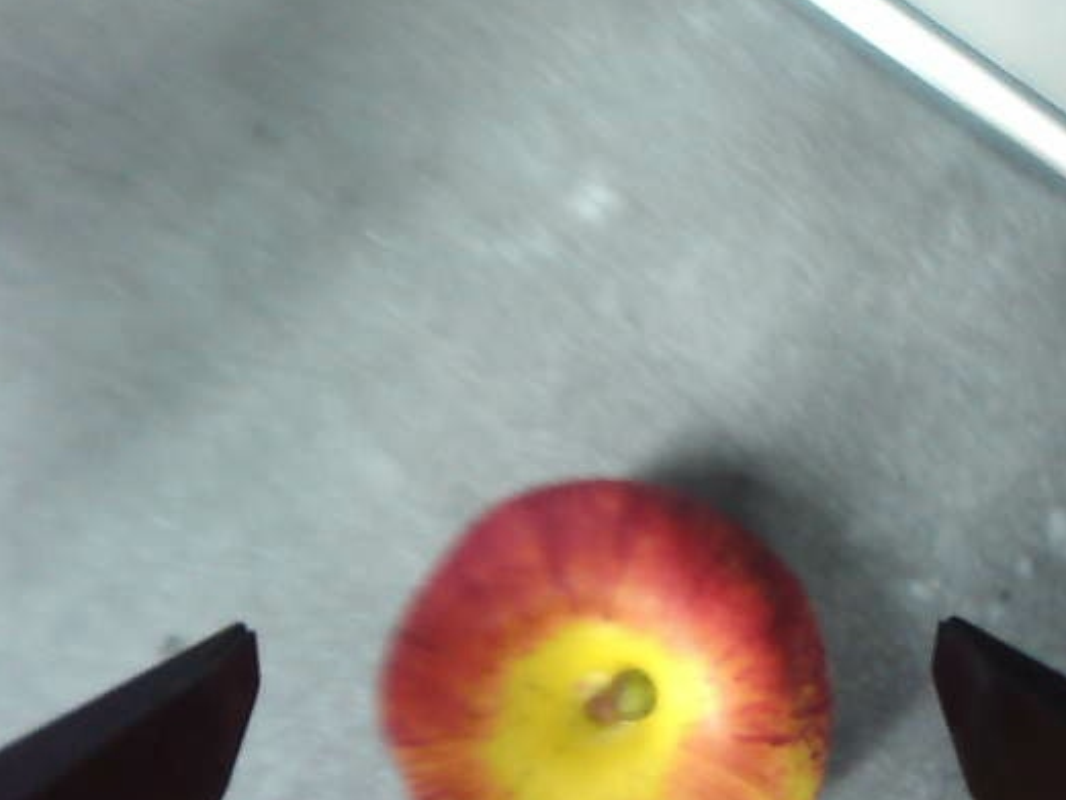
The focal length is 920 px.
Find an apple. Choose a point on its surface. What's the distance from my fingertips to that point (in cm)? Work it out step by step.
Where the fingertips would meet: at (602, 650), depth ≈ 12.3 cm
Apple: at (608, 682), depth ≈ 12.8 cm
Forward = object depth - fingertip depth = 12.8 - 12.3 = 0.5 cm
Right of the fingertips ≈ 0.1 cm
Down from the fingertips ≈ 0.6 cm
Distance = √(forward² + right² + down²) = √(0.5² + 0.1² + 0.6²) = 0.8 cm
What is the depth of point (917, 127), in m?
0.20
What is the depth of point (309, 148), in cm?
22.1
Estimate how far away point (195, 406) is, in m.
0.21
